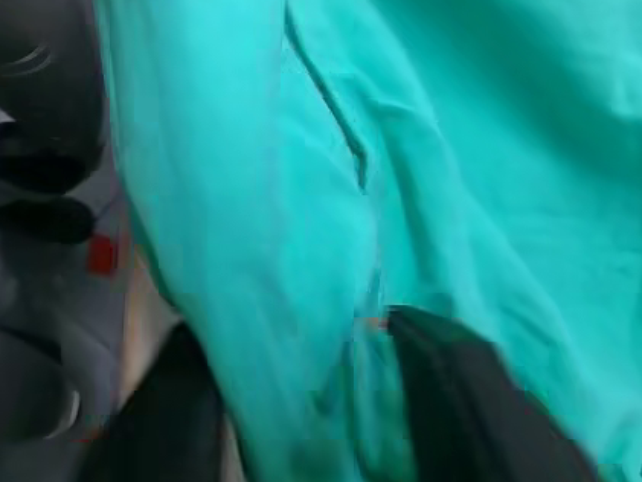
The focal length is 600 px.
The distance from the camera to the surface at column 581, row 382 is 120 mm.
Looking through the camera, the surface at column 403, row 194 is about 117 mm away.
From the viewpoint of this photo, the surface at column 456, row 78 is 129 mm away.
